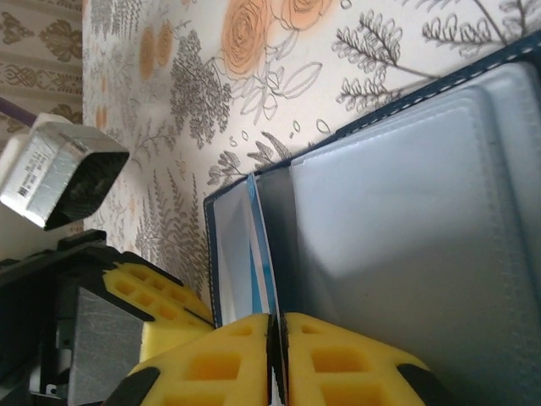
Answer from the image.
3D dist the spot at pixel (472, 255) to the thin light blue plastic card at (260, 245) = 64 mm
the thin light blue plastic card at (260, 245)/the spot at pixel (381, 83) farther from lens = The thin light blue plastic card at (260, 245)
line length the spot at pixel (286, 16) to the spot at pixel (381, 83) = 54 mm
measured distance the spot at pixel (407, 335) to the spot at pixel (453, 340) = 12 mm
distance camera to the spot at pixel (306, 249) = 113 mm
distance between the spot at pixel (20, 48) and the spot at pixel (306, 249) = 665 mm
